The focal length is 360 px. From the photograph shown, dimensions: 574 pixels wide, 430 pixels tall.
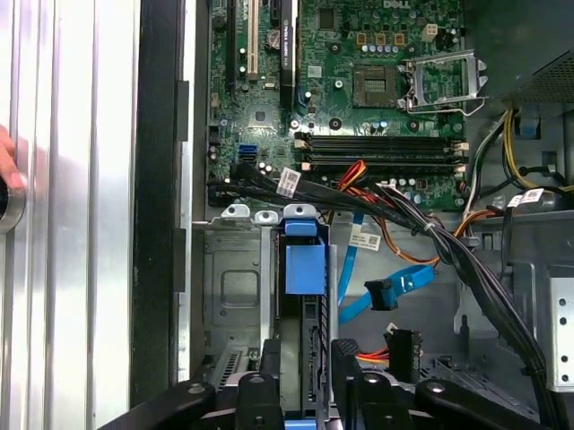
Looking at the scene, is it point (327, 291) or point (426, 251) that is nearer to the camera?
point (327, 291)

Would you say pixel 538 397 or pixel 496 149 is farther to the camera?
pixel 496 149

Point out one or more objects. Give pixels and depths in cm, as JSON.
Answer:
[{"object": "disk", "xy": [303, 267], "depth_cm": 19.1}]

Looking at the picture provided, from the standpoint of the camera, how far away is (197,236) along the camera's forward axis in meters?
0.308

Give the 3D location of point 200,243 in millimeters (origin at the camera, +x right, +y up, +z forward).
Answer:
(-77, -22, 324)

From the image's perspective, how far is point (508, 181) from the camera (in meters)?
0.341

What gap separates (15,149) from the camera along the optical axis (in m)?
0.347

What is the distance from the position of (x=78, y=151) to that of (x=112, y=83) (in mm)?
76

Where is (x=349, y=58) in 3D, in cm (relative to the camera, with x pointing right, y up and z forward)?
(6.2, 15.5, 34.2)

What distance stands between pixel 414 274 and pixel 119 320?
288mm

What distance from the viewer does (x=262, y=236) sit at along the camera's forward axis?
19.2 centimetres

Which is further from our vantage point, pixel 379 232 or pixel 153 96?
pixel 379 232

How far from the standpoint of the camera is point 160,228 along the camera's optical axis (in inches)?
6.80

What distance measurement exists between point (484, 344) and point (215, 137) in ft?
0.997

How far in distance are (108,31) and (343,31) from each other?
23.6 cm

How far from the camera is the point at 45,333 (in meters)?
0.340

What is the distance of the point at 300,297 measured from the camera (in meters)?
0.195

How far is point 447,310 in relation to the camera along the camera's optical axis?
0.347 meters
